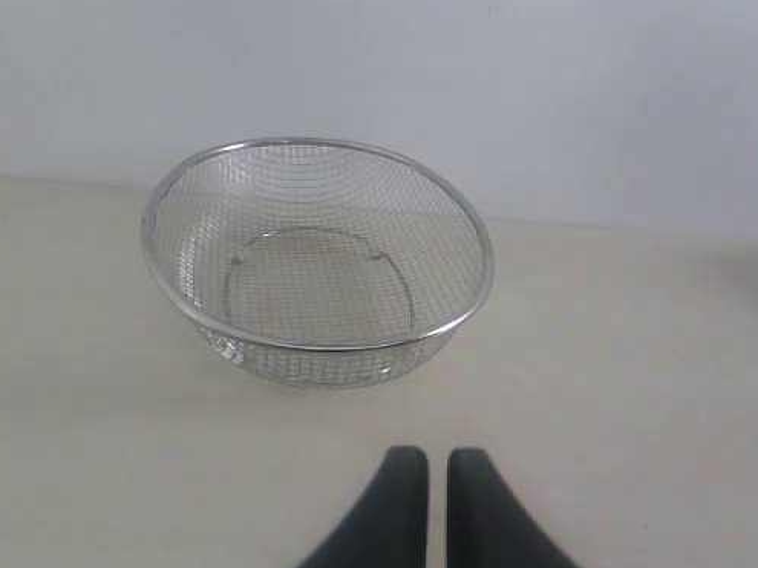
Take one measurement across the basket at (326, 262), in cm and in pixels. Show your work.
True size ≈ 19.0 cm
Edges: (147, 262), (492, 262)
Apparent size = 492 - 147 = 345 px
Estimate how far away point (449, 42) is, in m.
0.604
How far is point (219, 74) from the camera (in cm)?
61.4
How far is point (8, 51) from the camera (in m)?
0.602
